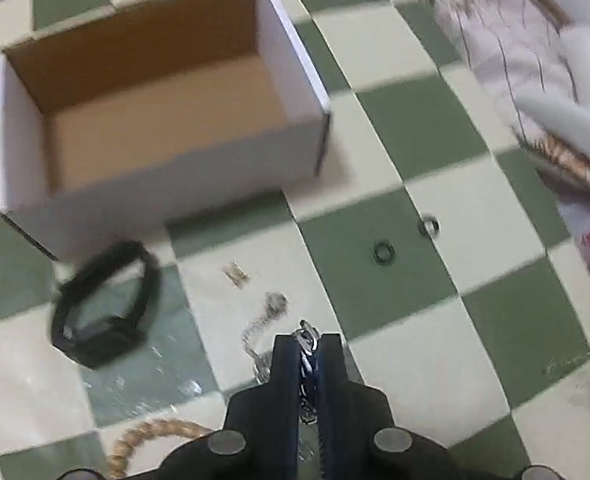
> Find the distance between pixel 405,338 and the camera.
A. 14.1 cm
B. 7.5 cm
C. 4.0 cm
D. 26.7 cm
D.
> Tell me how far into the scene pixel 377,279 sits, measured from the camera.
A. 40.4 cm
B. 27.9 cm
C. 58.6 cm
B.
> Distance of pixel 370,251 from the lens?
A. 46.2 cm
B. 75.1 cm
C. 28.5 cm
C.
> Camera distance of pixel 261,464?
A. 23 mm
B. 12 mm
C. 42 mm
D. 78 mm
D.
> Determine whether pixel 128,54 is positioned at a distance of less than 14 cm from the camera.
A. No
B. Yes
A.
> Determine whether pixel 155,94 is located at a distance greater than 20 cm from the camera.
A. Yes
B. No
A.
